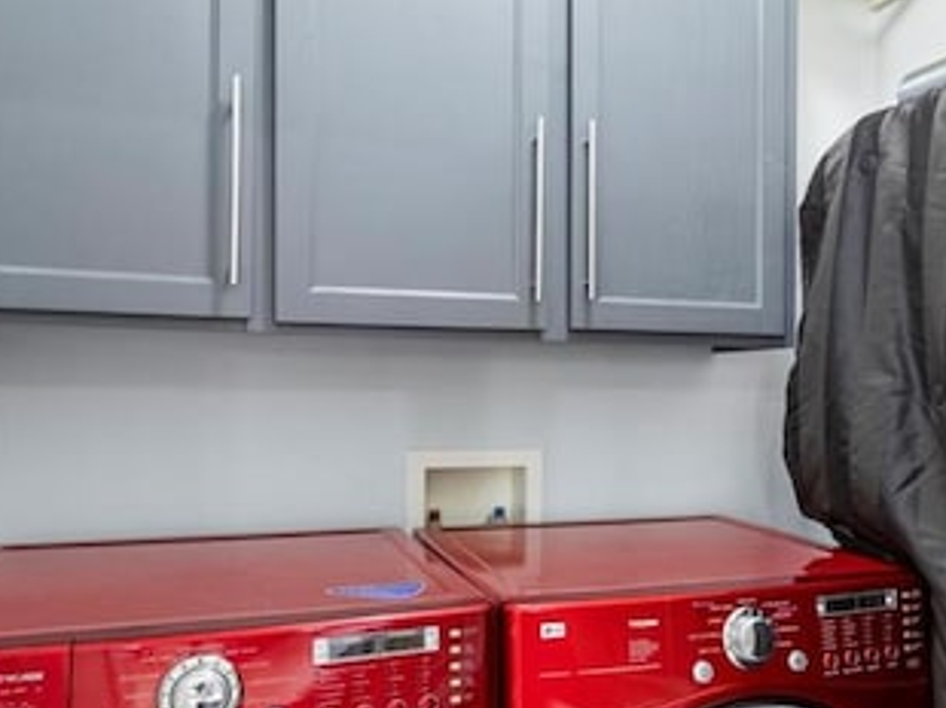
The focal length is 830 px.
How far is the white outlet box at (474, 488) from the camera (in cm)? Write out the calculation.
Edge pixels: (406, 487), (540, 485)
Real size ~ 27.8 cm
Size in pixels = sqrt((540 - 406)**2 + (487 - 485)**2) = 134 px
Distance from the camera = focal length * real size / size in pixels = 830 * 27.8 / 134 = 172.2 cm
